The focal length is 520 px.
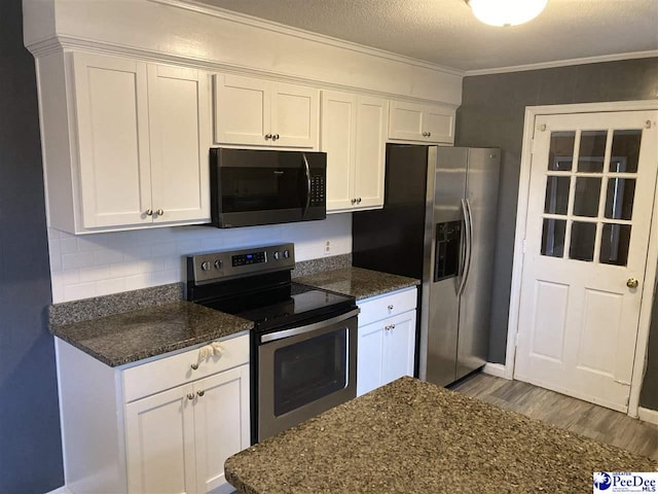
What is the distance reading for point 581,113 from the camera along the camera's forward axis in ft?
11.4

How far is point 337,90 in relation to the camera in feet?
10.0

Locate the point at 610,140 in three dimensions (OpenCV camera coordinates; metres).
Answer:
(1.84, -0.69, 3.39)

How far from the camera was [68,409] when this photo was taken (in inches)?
96.9

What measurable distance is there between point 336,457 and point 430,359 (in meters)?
2.35

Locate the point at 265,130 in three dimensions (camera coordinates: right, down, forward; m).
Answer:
(-0.33, -0.60, 2.70)

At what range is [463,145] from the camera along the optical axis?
407cm

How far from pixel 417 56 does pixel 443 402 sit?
2.47m

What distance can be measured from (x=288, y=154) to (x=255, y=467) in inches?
72.6

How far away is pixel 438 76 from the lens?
3736 mm

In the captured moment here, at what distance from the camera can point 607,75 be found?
132 inches

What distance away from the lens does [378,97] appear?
10.9 ft

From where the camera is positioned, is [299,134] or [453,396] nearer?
[453,396]

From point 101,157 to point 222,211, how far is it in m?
0.61

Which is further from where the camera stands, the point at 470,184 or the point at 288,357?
the point at 470,184

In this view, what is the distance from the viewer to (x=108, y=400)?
2131 mm

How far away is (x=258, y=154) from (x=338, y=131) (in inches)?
25.7

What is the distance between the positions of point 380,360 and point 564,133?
2009 millimetres

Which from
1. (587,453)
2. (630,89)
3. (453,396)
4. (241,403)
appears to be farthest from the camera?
(630,89)

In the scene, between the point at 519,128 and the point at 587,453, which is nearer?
the point at 587,453

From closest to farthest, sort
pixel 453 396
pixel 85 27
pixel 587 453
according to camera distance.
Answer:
1. pixel 587 453
2. pixel 453 396
3. pixel 85 27

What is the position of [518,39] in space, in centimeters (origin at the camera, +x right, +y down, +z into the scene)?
(105, -115, 288)

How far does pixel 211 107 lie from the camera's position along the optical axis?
97.4 inches
